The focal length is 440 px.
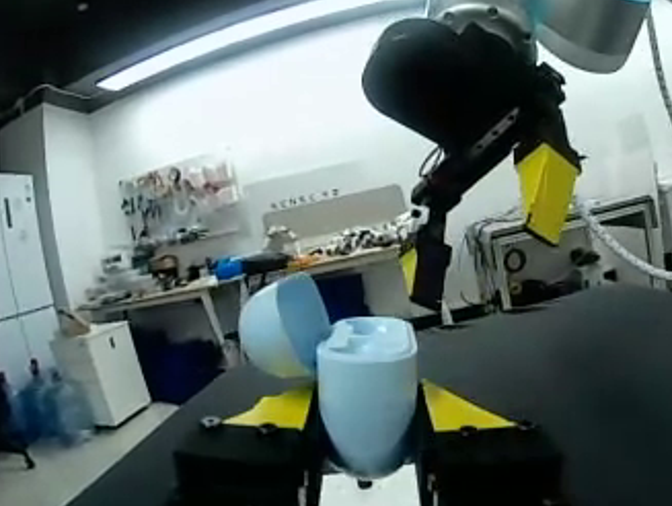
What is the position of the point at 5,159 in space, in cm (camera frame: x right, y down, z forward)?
(-310.8, -78.2, 310.4)

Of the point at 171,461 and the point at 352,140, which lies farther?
the point at 352,140

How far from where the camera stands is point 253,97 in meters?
3.274

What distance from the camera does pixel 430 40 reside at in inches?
9.29

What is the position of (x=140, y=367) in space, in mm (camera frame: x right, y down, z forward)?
(-1404, 827, 2819)

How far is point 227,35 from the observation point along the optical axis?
110.48 inches

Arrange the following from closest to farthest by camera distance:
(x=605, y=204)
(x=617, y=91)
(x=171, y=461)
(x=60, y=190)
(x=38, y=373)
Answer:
1. (x=171, y=461)
2. (x=605, y=204)
3. (x=38, y=373)
4. (x=617, y=91)
5. (x=60, y=190)

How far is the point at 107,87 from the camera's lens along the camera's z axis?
10.119 ft

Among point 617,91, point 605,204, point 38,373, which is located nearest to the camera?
point 605,204

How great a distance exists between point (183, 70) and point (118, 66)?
0.602 meters

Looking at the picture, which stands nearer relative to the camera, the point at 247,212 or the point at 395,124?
the point at 395,124

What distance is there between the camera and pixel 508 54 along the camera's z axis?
0.273 meters

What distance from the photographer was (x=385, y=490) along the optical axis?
27.2cm

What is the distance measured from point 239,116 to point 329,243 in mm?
1291

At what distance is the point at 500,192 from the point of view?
2828mm

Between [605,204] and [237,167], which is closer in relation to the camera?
[605,204]

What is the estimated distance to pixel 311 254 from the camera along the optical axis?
9.737 ft

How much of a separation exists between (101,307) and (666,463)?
3.432m

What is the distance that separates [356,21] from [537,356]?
3282 mm

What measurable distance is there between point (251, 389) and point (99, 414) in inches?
94.15

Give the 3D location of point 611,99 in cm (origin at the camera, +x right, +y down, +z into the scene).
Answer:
(202.8, -111.7, 260.0)

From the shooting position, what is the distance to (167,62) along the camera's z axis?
2.971 m

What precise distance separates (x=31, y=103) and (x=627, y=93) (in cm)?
496.5
